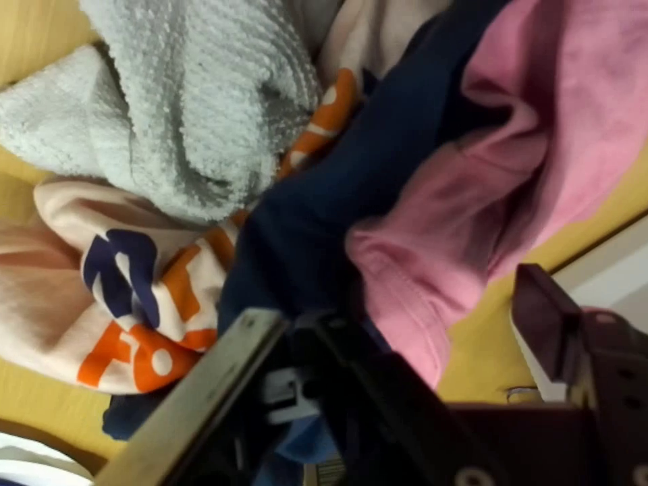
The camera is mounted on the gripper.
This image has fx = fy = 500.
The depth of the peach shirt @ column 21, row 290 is 224 millimetres.
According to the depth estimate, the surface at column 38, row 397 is 388 millimetres from the camera.
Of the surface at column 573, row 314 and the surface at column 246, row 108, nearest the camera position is the surface at column 573, row 314.
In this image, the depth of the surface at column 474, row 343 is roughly 399 millimetres.
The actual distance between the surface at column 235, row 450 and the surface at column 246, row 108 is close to 149 millimetres.
